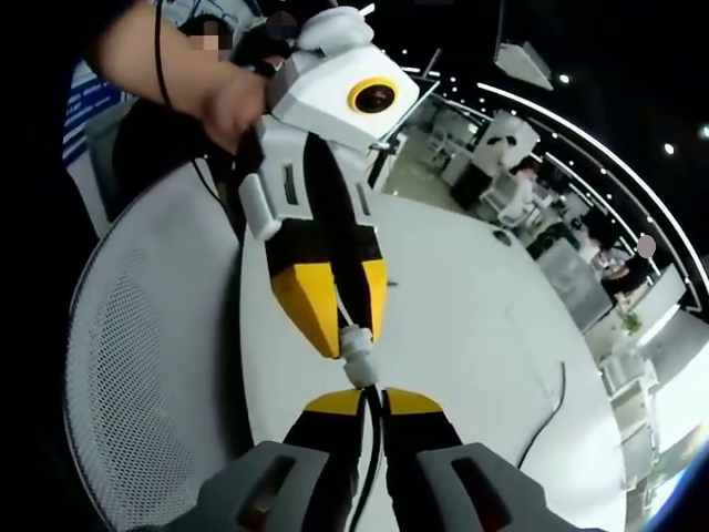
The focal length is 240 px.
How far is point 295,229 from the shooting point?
99 millimetres

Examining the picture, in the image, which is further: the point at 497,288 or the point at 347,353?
the point at 497,288

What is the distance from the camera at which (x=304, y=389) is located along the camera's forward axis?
25.1 cm

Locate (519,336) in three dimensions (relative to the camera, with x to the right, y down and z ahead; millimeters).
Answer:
(386, 153, 483)

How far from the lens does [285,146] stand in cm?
10.4

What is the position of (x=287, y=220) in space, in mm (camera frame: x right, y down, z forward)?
(-34, -24, 98)

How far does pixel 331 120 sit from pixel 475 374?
0.421 m

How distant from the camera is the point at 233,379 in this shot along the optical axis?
9.02 inches

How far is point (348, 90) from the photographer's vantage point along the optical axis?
0.093 meters

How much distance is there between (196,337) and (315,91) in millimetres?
272

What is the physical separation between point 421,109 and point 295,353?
5612 mm

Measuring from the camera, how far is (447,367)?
34.9cm

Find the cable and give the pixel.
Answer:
(376,428)

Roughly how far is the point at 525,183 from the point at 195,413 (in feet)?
10.713

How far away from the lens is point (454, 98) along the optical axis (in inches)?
157.37

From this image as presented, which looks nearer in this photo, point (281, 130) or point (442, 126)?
point (281, 130)

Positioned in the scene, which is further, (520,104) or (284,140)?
(520,104)

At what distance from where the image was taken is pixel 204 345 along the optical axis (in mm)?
225
